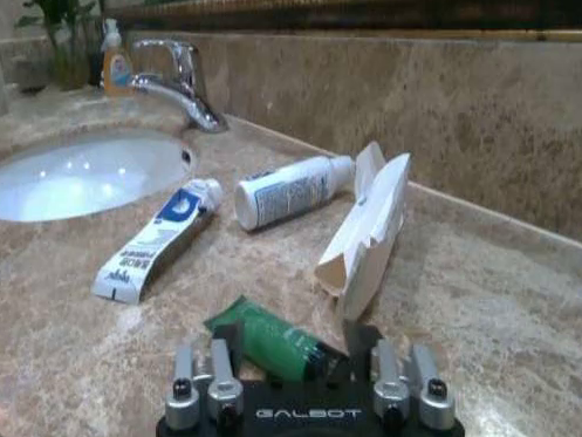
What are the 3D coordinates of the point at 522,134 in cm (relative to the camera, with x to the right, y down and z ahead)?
(20.9, -5.7, 35.1)

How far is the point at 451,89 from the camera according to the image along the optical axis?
398 millimetres

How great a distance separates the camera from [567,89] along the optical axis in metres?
0.319

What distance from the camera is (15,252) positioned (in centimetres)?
37.0

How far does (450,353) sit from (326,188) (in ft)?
0.652

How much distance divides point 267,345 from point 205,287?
0.324 feet

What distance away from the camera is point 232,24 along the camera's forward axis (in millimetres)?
708

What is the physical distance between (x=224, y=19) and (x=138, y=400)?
24.50 inches

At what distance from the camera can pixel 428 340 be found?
0.252m

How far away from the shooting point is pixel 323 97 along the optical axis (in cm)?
55.3

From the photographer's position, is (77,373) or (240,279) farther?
(240,279)

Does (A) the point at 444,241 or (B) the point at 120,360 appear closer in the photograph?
(B) the point at 120,360

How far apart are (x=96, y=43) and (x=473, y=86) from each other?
1275 mm

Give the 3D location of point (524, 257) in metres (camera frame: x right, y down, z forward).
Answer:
(0.193, 0.024, 0.323)

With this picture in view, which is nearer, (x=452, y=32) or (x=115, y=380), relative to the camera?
(x=115, y=380)

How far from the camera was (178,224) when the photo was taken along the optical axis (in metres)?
0.351

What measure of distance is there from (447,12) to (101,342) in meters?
0.381

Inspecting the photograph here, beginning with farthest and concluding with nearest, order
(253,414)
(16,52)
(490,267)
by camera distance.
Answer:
(16,52) → (490,267) → (253,414)

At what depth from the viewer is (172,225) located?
35.1 centimetres

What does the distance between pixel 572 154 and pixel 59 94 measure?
133.3 centimetres

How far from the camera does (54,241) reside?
0.385 m

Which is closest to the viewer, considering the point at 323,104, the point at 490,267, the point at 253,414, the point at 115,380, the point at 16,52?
the point at 253,414

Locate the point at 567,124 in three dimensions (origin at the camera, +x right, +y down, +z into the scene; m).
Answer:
(0.229, -0.059, 0.323)
